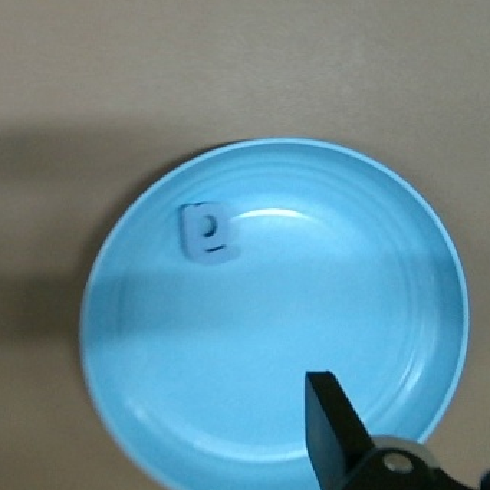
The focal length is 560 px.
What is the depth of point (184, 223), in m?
0.285
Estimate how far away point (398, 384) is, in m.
0.298
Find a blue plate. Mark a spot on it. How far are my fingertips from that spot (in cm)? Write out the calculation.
Where the fingertips would meet: at (141, 380), depth ~ 16.4 cm
Blue plate: at (276, 260), depth ~ 29.6 cm
Ahead = object depth - fingertip depth = 29.6 - 16.4 = 13.2 cm
Right of the fingertips ~ 6.3 cm
Down from the fingertips ~ -1.5 cm
Straight-line distance = sqrt(ahead**2 + right**2 + down**2) = sqrt(13.2**2 + 6.3**2 + (-1.5)**2) = 14.7 cm
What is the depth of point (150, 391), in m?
0.295
